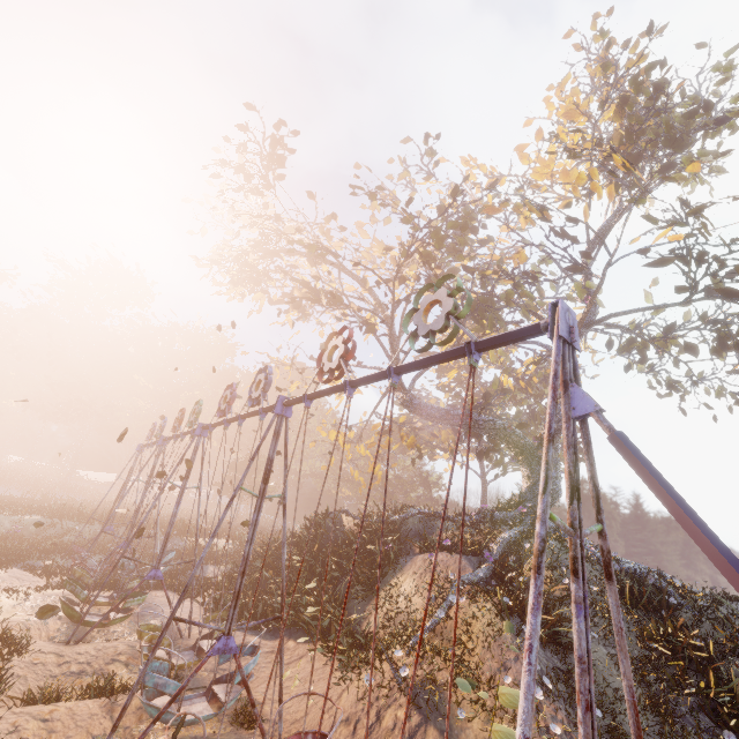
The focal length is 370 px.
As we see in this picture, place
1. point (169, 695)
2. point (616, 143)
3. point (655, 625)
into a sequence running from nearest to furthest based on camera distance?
point (169, 695) → point (655, 625) → point (616, 143)

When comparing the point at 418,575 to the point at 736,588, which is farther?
the point at 418,575

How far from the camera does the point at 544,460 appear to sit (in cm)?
288

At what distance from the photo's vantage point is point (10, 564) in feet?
51.3

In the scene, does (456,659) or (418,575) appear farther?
(418,575)

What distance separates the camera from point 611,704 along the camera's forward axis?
339 inches

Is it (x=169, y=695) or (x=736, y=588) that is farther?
(x=169, y=695)

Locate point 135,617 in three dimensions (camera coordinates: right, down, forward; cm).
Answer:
(-792, 839, 1252)

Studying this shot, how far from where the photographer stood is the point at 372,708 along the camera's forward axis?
8.15 meters

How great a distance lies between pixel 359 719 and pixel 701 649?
965 cm

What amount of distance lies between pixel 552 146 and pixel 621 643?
34.8m

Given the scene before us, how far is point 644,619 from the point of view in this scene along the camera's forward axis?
11.4 m

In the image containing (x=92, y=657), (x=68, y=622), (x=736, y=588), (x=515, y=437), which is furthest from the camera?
(x=515, y=437)

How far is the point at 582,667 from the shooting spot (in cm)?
256

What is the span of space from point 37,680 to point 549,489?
11763 millimetres

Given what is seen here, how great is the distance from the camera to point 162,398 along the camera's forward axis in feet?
224

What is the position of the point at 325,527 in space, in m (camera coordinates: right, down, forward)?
(-1.94, 6.87, 16.11)

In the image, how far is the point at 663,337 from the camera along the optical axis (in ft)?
72.7

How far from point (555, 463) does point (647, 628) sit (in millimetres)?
8763

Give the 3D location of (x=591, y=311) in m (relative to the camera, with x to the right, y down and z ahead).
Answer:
(12.90, -3.38, 21.44)

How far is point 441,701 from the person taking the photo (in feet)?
26.3

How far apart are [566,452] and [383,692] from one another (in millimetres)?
8540

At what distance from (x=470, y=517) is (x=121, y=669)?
14.0 m
